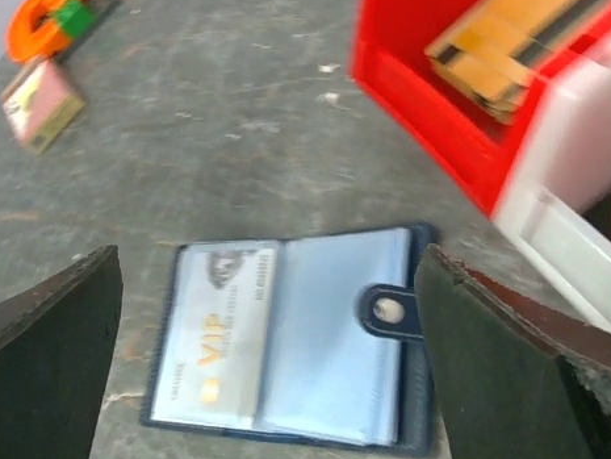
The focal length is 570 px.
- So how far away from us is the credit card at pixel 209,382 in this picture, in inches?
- Approx. 11.4 inches.
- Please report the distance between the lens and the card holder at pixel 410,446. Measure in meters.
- Approx. 0.227 meters.
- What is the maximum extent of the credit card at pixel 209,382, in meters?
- Approx. 0.092 meters.
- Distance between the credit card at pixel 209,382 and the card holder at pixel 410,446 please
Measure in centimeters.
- Approx. 10.7 centimeters.
